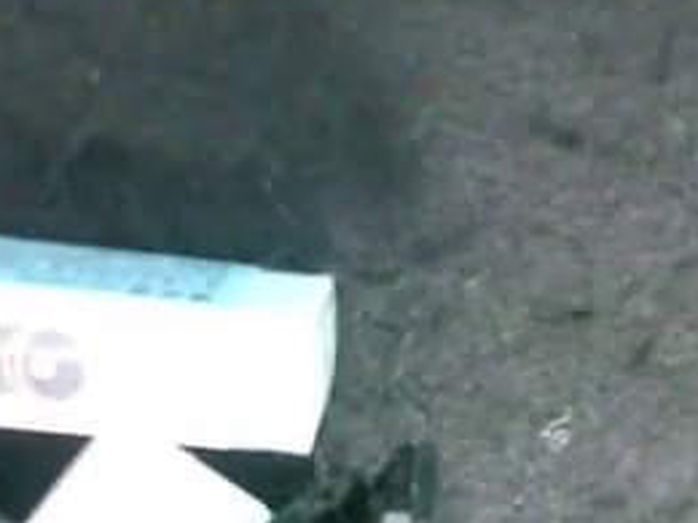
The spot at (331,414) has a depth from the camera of 15 centimetres.
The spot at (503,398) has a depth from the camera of 15 centimetres.
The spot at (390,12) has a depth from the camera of 14 centimetres.
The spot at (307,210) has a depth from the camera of 15 centimetres.
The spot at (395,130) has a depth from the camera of 14 centimetres.
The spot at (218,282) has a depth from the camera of 14 centimetres.
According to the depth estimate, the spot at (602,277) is 15 centimetres from the camera.
